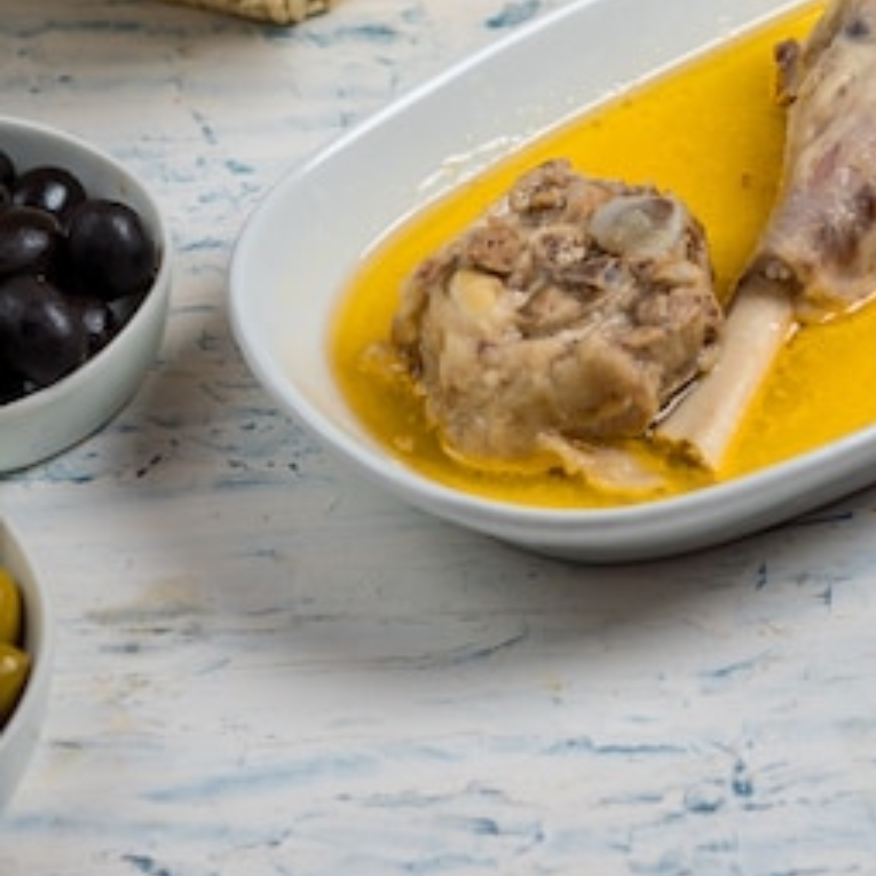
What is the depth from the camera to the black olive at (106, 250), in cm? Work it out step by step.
Edges: (106, 198), (106, 301)
Physical size parallel to the image plane ≈ 2.1 cm
Size in the image = 301 - 198 = 103 px
Focal length ≈ 3940 px
Distance from the camera = focal length * physical size / size in the image = 3940 * 2.1 / 103 = 80.3 cm
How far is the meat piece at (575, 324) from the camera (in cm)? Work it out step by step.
Edges: (393, 320), (721, 320)
Physical size parallel to the image plane ≈ 6.4 cm
Size in the image = 721 - 393 = 328 px
Distance from the camera = focal length * physical size / size in the image = 3940 * 6.4 / 328 = 76.9 cm
